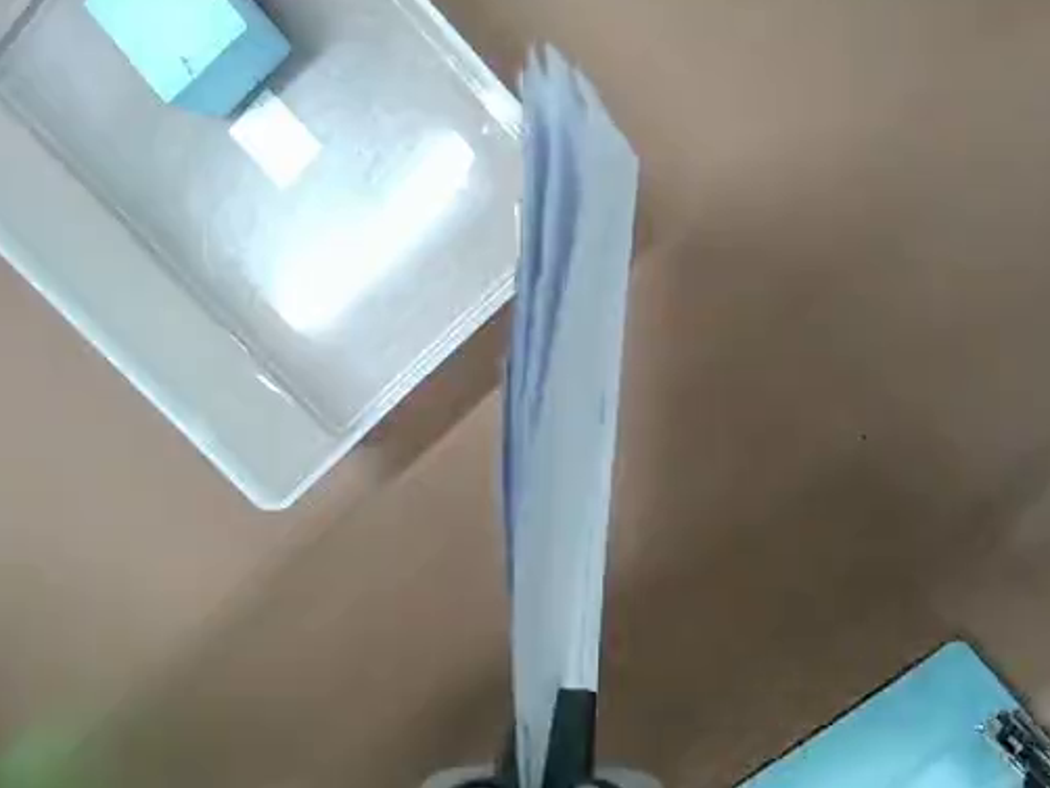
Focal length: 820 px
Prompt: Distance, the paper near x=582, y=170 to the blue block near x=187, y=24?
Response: About 14.8 inches.

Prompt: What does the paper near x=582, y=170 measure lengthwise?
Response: About 4.6 inches.

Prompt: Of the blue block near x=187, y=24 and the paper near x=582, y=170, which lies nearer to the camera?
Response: The paper.

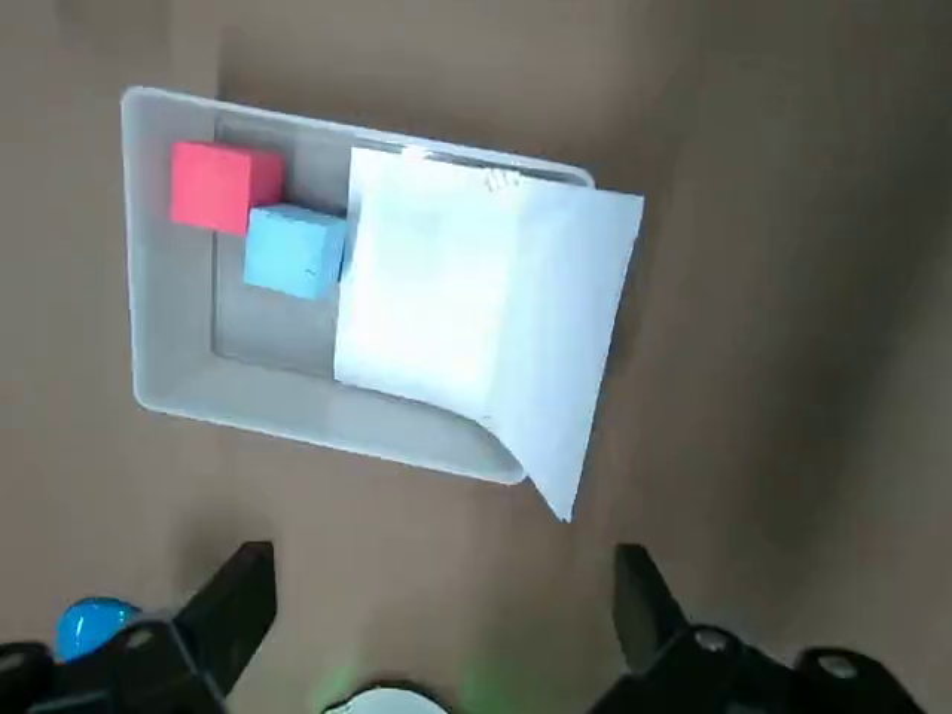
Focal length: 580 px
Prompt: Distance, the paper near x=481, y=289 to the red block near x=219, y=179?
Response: About 8.7 inches.

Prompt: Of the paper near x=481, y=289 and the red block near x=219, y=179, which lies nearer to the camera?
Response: The red block.

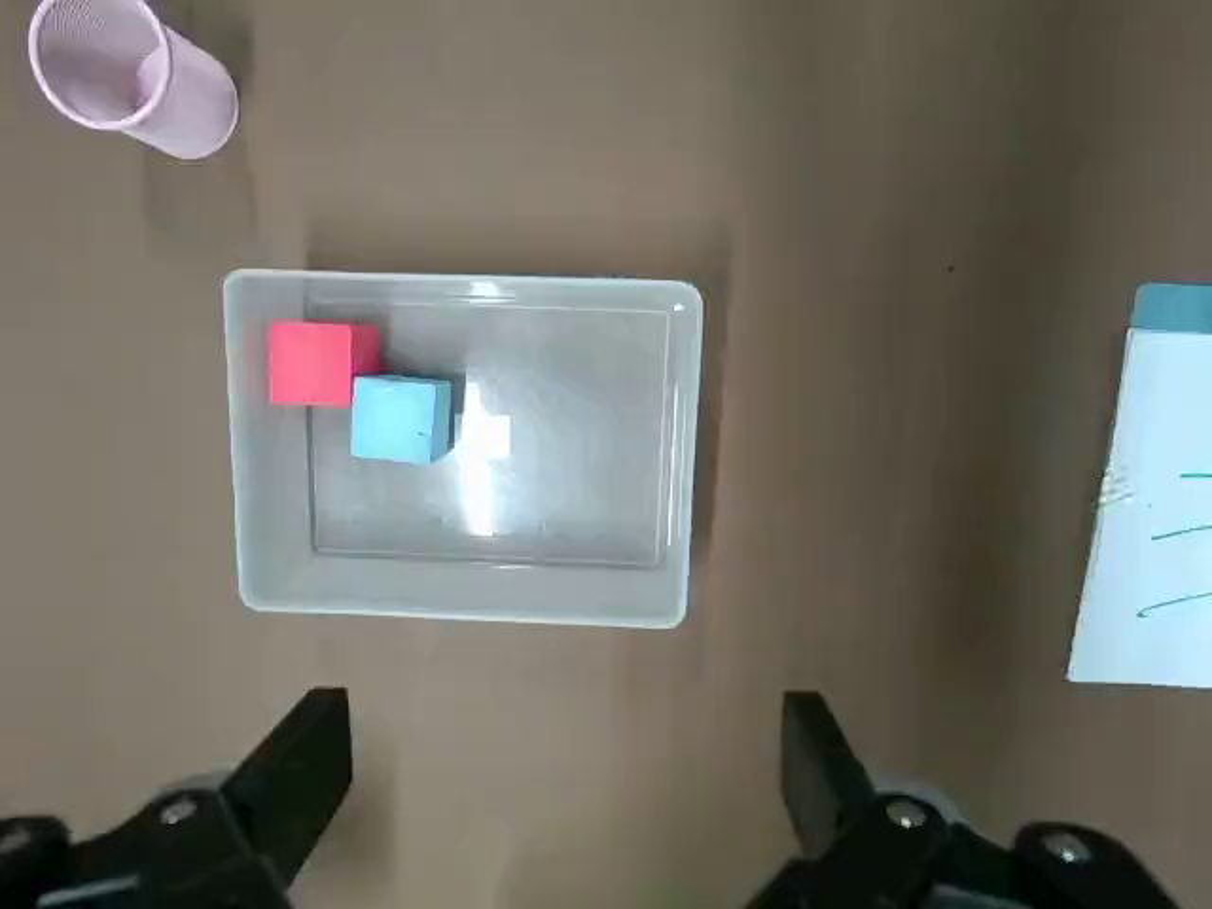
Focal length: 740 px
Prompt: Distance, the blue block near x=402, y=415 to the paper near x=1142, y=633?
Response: About 25.2 inches.

